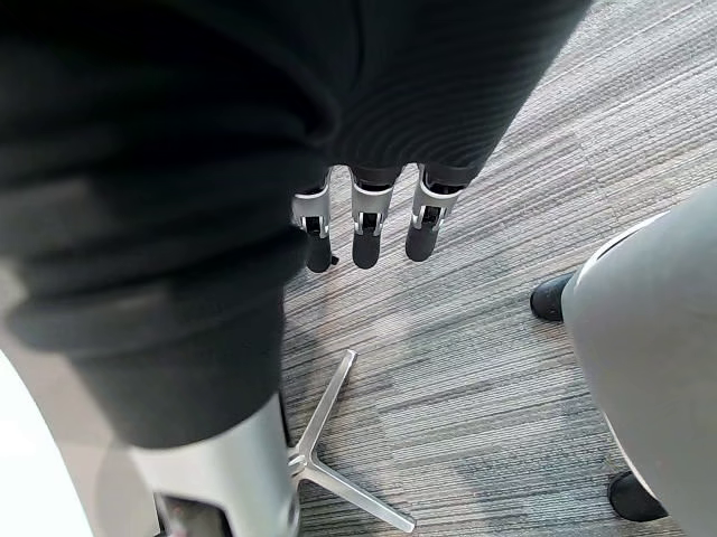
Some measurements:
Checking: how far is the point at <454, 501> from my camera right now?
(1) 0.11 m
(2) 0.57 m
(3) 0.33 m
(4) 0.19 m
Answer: (2)
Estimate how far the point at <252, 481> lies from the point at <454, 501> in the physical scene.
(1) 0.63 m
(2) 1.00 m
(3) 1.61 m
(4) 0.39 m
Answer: (1)
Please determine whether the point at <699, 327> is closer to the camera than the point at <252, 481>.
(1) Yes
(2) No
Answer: (2)
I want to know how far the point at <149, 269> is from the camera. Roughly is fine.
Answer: 0.05 m.
